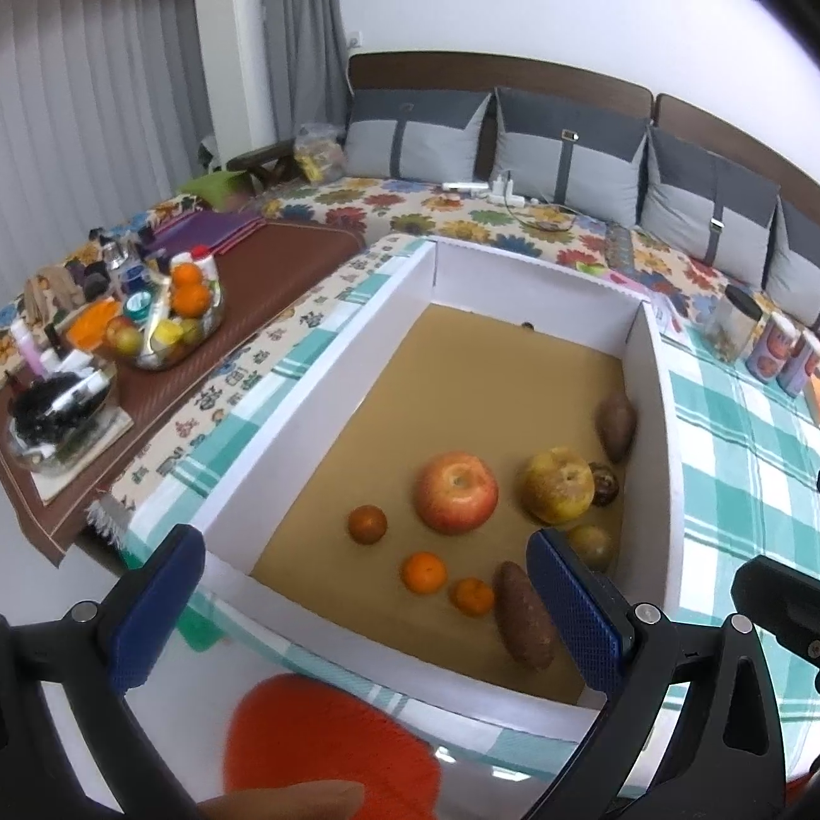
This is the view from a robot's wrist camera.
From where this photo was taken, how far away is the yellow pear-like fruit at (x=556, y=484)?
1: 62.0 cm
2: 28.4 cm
2
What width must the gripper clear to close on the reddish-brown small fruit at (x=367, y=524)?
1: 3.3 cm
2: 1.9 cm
1
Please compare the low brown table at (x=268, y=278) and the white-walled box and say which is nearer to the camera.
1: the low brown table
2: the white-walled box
2
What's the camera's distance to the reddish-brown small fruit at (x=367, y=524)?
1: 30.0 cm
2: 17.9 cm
1
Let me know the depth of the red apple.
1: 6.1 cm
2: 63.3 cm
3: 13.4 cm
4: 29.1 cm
4
